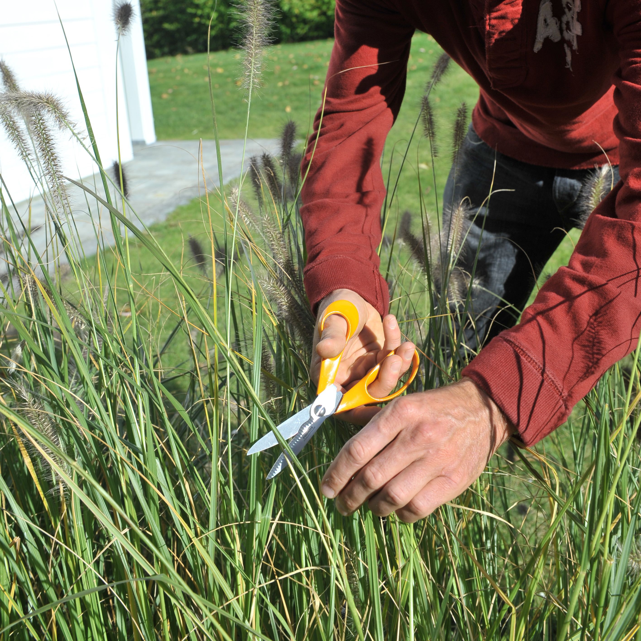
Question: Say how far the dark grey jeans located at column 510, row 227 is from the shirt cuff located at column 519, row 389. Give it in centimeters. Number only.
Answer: 56.4

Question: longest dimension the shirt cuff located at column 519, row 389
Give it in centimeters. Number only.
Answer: 10.9

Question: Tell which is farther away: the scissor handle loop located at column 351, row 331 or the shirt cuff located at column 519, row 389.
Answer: scissor handle loop

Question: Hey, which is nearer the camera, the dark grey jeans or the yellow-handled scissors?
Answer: yellow-handled scissors

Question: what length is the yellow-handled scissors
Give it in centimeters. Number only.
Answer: 20.5

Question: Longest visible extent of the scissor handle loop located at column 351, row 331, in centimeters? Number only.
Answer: 10.9

